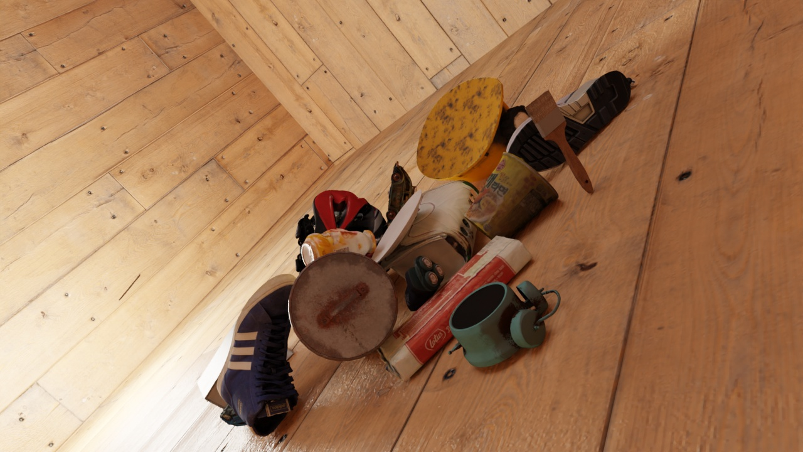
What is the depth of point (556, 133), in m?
0.731
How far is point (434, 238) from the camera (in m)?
0.862
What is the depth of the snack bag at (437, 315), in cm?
72.6
